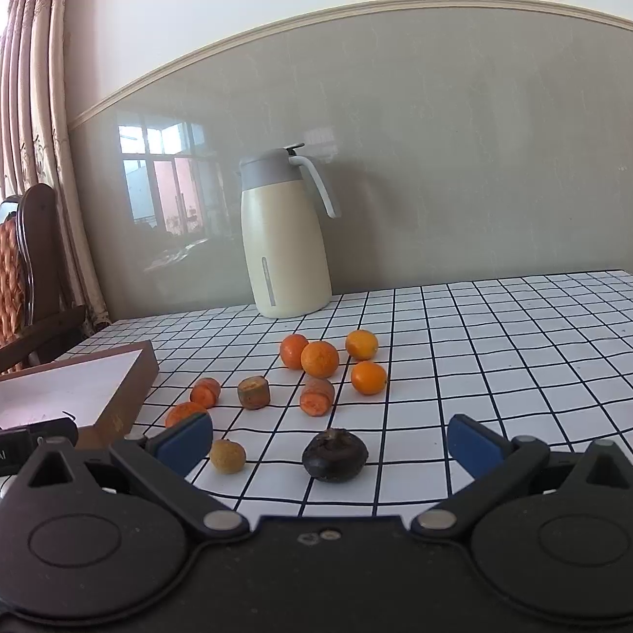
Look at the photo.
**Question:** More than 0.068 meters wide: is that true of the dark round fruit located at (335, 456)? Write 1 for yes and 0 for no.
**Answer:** 0

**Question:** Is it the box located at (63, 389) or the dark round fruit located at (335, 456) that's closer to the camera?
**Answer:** The dark round fruit is in front.

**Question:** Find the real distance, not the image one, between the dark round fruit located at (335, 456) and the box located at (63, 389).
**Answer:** 0.463 meters

